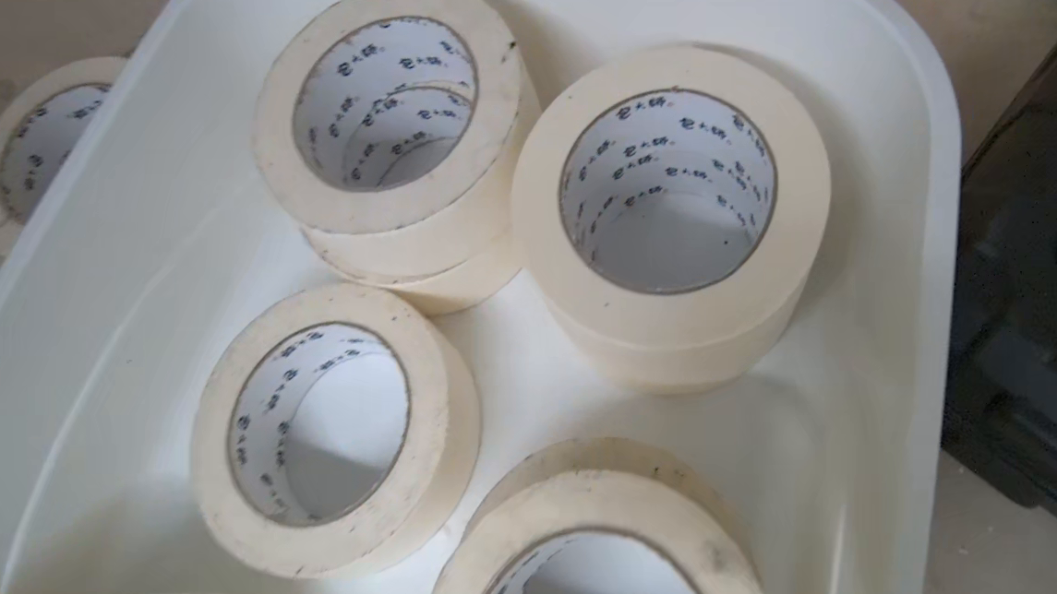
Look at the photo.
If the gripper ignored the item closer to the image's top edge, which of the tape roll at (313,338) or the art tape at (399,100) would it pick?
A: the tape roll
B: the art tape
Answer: A
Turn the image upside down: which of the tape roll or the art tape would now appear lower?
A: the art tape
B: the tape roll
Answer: A
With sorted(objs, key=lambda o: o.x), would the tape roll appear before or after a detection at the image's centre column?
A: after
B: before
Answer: B
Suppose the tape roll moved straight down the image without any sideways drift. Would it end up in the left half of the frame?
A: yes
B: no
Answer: A
